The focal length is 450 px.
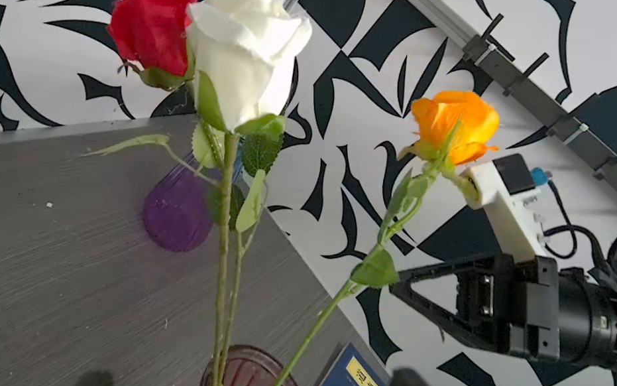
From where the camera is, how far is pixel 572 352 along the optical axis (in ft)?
1.189

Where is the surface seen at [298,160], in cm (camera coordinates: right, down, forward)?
(-2.3, -6.5, 89.4)

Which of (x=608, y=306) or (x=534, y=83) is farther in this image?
(x=534, y=83)

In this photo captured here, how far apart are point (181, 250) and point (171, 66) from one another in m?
0.456

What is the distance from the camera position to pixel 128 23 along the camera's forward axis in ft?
0.719

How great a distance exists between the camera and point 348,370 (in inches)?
28.78

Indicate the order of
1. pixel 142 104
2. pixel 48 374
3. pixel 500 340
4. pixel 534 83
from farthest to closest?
pixel 142 104 → pixel 534 83 → pixel 48 374 → pixel 500 340

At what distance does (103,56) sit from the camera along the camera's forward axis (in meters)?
0.630

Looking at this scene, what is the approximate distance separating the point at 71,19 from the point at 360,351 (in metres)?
0.660

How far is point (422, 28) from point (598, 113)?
0.878 feet

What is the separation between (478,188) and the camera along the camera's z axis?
393mm

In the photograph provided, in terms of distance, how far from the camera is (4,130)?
589 millimetres

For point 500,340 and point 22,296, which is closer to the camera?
point 500,340

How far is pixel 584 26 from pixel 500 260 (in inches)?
17.84

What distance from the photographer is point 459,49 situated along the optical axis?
28.65 inches

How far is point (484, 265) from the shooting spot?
0.371m

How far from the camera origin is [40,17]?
0.504m

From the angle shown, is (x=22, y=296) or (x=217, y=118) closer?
(x=217, y=118)

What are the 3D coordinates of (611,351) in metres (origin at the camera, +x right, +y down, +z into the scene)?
(0.208, 0.101, 0.359)

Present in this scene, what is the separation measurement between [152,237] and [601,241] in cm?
63.5

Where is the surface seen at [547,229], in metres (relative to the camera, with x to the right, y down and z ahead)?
(0.346, 0.045, 0.727)

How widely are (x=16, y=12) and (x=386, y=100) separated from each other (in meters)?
0.582

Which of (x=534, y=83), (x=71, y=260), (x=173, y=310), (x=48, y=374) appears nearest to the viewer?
(x=48, y=374)
